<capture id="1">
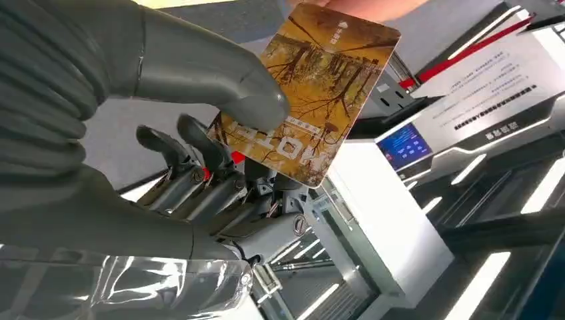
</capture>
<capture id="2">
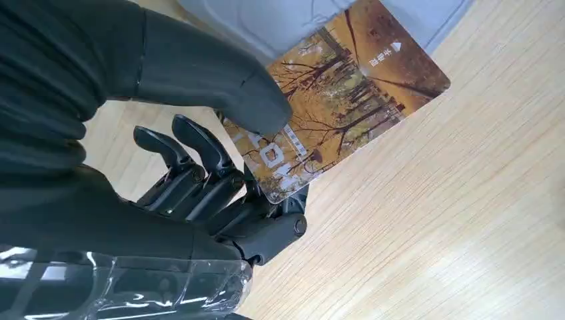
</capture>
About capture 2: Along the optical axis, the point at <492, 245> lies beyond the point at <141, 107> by 0.07 m.
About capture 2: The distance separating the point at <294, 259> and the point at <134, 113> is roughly 0.16 m.
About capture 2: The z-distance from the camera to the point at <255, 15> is 0.14 m.
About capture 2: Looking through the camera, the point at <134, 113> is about 0.18 m away.
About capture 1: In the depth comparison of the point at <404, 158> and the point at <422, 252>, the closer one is the point at <422, 252>.
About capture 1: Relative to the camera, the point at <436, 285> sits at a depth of 2.91 m.
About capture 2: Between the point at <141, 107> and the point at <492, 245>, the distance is 0.30 m.
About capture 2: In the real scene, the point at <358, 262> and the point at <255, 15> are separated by 0.20 m, point to point.
